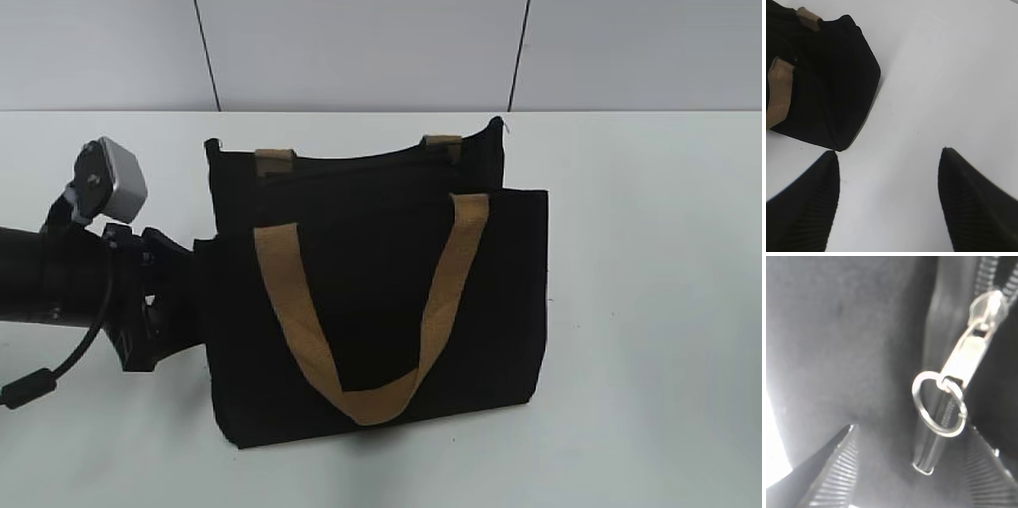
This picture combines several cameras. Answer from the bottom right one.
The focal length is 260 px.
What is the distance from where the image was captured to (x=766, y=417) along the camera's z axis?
0.20m

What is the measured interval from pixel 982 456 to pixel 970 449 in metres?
0.01

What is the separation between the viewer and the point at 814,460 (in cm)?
8.9

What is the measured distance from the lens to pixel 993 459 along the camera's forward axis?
0.09 m

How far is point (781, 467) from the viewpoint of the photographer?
17.7 cm

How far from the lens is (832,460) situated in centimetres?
8.8

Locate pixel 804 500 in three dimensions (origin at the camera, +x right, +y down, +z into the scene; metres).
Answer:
(-0.021, 0.029, 0.066)

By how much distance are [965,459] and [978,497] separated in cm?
1.7

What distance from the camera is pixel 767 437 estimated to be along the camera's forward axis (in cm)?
18.8

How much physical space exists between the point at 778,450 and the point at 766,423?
0.02 metres

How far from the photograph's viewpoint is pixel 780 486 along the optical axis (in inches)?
2.93

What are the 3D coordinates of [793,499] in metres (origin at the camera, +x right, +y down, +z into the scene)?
(-0.024, 0.029, 0.067)

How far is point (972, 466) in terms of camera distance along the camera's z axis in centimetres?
10.5

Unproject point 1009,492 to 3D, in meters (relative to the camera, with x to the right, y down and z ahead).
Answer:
(0.033, 0.031, 0.072)

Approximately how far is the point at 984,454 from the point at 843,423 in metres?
0.09

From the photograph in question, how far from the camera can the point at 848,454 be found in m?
0.10
